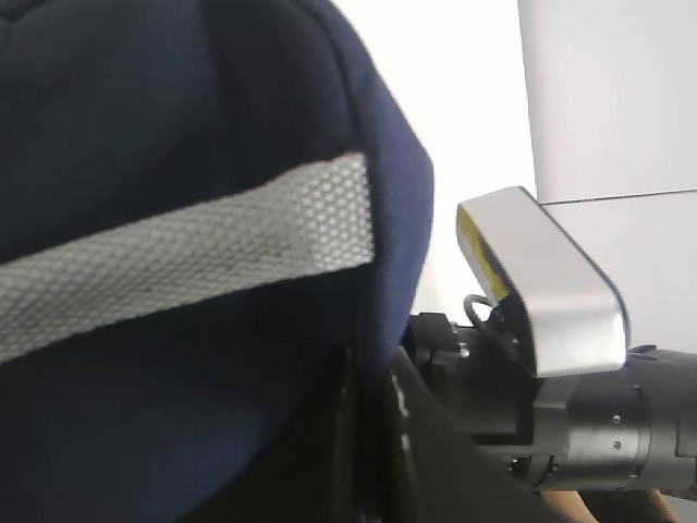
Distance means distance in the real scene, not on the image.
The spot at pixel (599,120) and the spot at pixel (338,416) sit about 28.9 in from each other.
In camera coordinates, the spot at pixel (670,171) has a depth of 26.3 in.
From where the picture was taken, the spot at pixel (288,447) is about 3.2 in away.
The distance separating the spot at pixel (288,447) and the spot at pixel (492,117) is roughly 25.6 in.
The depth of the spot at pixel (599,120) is 28.1 in.
